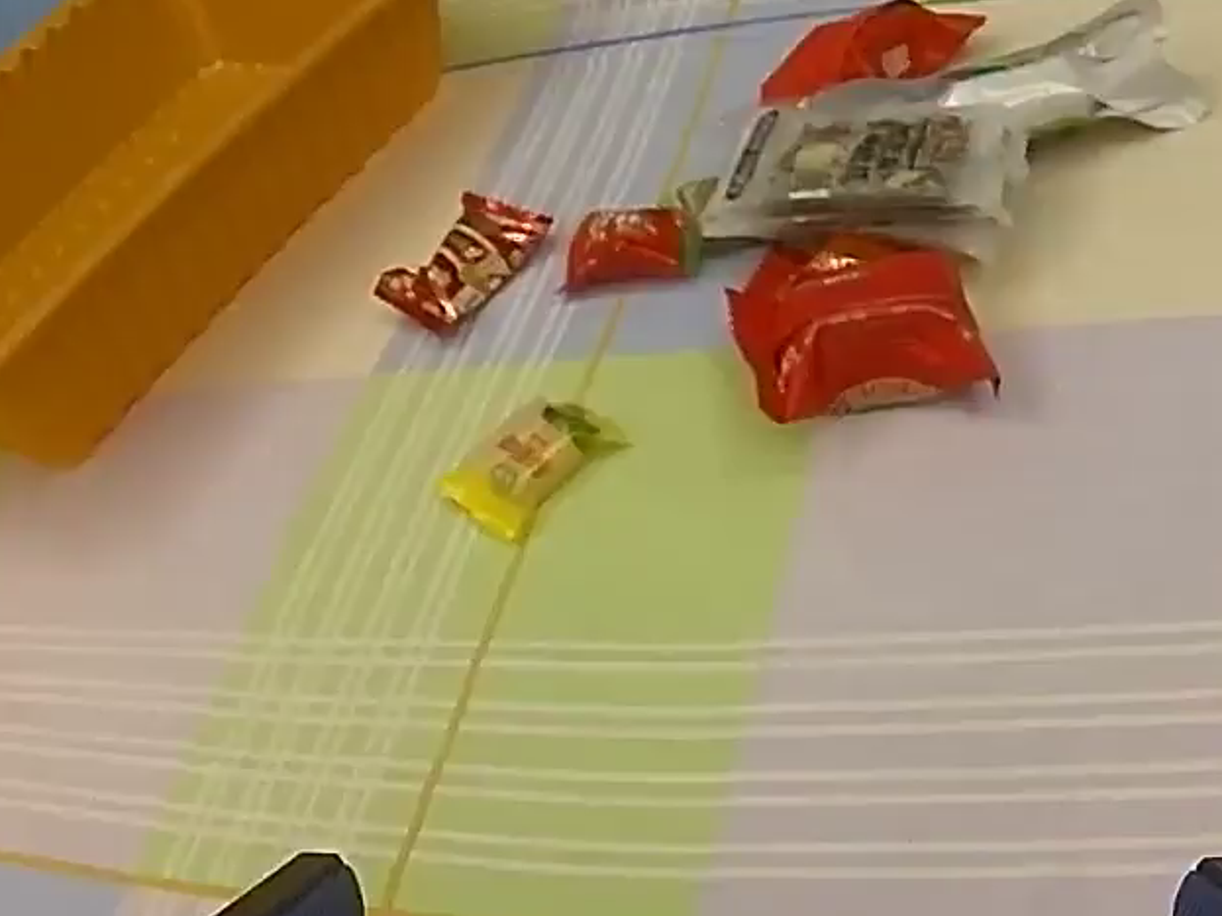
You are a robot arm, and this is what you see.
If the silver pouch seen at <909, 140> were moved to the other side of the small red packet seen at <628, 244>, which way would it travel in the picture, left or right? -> left
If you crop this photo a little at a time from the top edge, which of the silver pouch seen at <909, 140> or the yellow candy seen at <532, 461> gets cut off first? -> the silver pouch
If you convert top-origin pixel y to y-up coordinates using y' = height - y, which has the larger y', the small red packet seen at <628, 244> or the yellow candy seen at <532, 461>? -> the small red packet
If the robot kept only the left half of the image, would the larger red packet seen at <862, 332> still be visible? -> no
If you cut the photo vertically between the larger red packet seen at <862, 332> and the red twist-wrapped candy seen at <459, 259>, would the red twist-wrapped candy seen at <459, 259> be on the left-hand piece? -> yes
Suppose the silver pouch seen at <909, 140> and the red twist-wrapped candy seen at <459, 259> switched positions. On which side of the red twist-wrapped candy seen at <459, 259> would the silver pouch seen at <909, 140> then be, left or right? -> left
